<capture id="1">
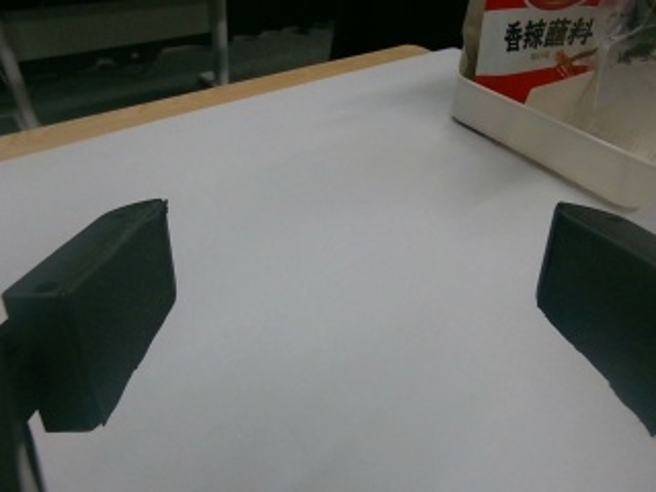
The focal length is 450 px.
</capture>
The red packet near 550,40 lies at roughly 44.6cm from the camera.
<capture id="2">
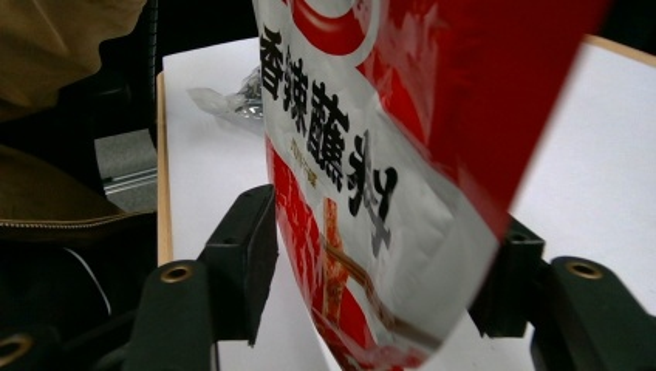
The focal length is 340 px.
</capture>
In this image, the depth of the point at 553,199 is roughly 23.6cm.
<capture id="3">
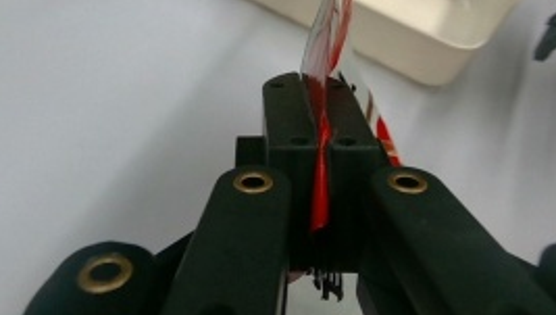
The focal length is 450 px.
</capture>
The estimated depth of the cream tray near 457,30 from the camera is 38.4cm.
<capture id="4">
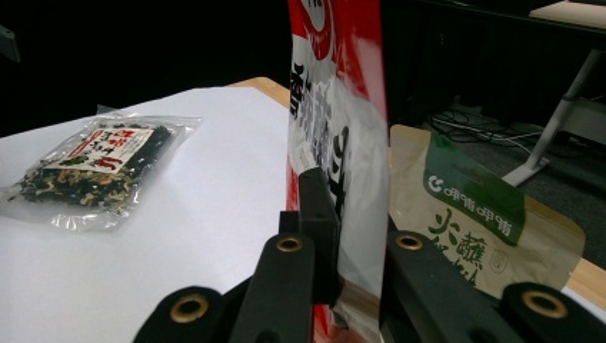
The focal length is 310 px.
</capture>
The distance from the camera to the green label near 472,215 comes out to 20.1cm.
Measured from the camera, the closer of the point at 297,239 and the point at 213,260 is the point at 297,239.
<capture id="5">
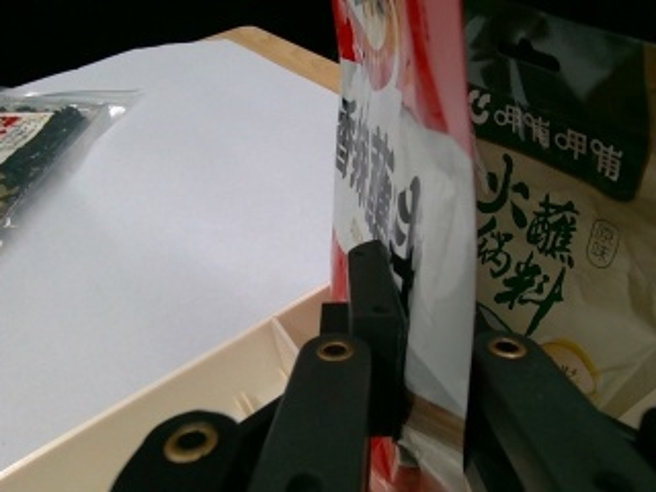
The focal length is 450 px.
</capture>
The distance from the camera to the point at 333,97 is 46.8cm.
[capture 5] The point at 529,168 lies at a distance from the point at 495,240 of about 3.3cm.
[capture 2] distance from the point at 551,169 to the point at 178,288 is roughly 28.2cm
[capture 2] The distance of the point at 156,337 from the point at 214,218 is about 20.2cm.
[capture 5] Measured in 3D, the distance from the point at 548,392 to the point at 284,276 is 24.2cm.
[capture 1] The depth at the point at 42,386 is 6.6cm.
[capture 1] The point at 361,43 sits 150.1cm from the camera.
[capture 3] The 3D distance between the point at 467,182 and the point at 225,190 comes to 26.7cm.
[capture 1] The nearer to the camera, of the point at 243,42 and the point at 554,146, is the point at 554,146.
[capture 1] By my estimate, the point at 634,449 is 23.1cm from the camera.
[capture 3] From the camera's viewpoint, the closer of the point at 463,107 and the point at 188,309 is the point at 188,309.
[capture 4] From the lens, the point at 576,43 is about 82.3cm away.
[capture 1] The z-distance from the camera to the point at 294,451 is 20.9cm.
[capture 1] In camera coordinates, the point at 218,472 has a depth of 19.8cm.
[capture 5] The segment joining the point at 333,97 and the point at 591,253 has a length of 37.7cm.
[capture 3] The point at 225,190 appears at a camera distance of 7.7cm.
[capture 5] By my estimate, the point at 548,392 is 6.0cm from the camera.
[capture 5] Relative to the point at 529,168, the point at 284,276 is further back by 14.8cm.
